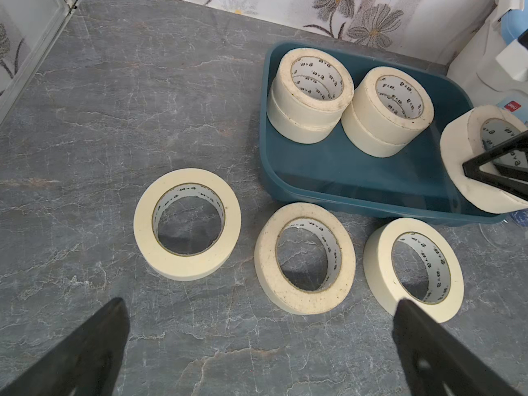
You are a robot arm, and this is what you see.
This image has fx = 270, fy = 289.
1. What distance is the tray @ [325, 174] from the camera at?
409 mm.
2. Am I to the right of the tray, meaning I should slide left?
No.
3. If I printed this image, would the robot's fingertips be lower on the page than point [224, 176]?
Yes.
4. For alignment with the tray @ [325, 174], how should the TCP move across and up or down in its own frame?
Right by 102 mm, then down by 116 mm.
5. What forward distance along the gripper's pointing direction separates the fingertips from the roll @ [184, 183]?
214 mm.
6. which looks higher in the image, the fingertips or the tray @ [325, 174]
The tray @ [325, 174].
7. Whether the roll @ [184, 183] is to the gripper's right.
No.
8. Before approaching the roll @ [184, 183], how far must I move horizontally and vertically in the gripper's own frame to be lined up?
Left by 86 mm, then down by 82 mm.
